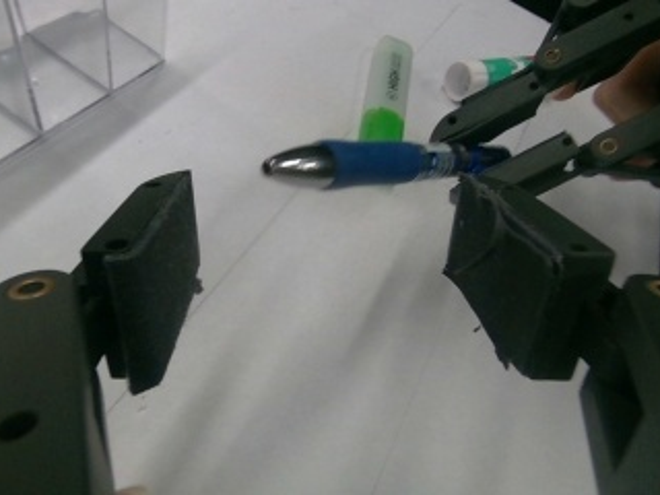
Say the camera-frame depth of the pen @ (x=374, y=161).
Around 0.111 m.

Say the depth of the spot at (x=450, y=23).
Around 0.364 m.

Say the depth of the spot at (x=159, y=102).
Around 0.222 m.

